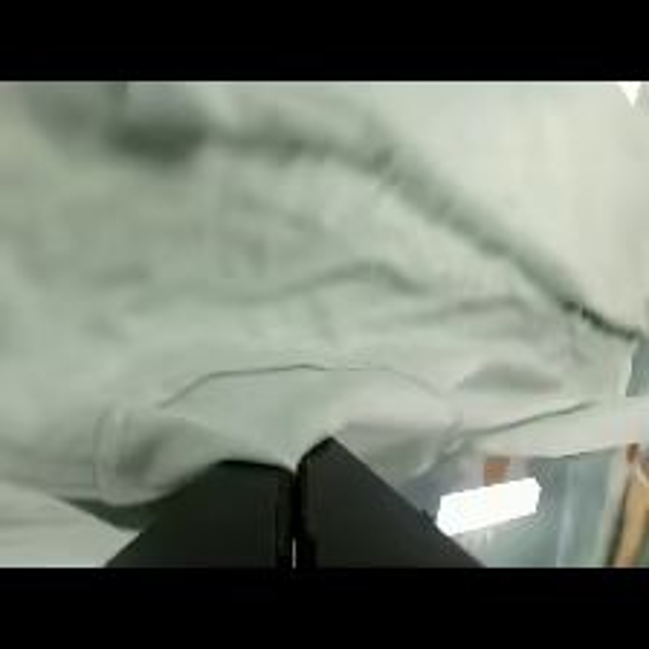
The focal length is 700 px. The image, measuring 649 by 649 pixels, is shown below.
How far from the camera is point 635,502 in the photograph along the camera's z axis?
74.7 centimetres
